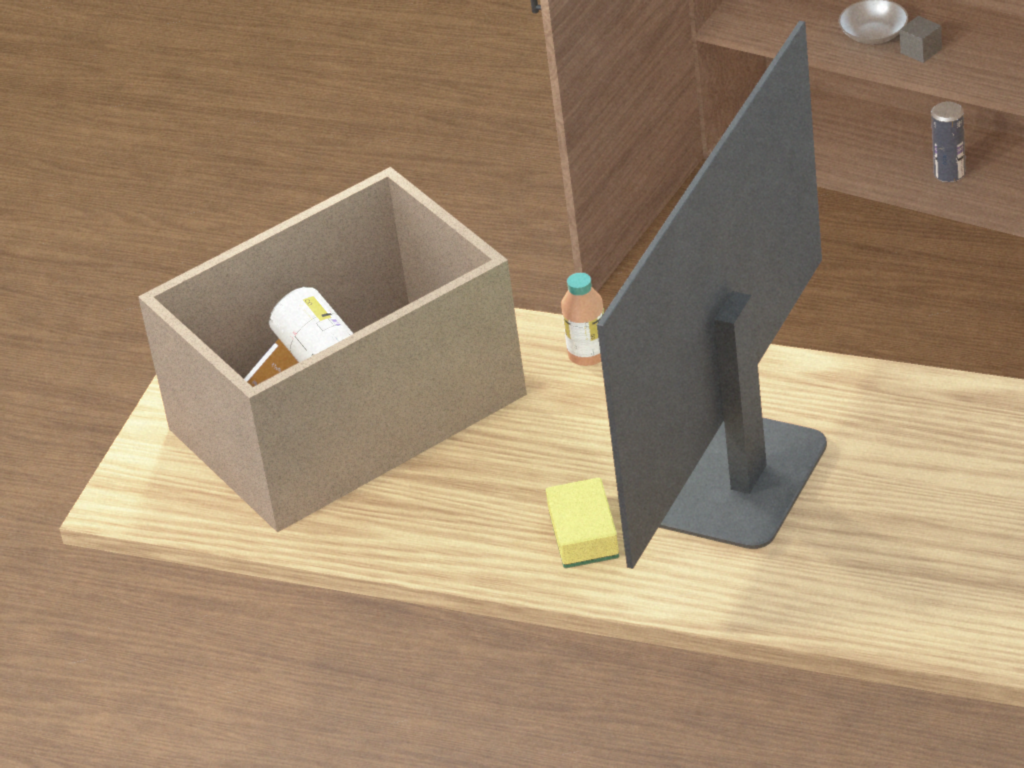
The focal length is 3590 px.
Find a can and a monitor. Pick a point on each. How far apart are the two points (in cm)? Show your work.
Can: pixel (306, 323), depth: about 443.2 cm
Monitor: pixel (718, 332), depth: about 420.8 cm
Difference across the image: about 49.6 cm
Depth difference = 443.2 - 420.8 = 22.4 cm
Straight-line distance = sqrt(difference across the image^2 + depth difference^2) = sqrt(49.6^2 + 22.4^2) = 54.4 cm
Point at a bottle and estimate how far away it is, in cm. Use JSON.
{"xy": [582, 320], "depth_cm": 454.5}
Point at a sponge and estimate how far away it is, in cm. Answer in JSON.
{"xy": [582, 523], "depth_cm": 430.9}
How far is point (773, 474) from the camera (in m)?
4.384
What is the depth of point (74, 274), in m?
6.072
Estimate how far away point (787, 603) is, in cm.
422.6
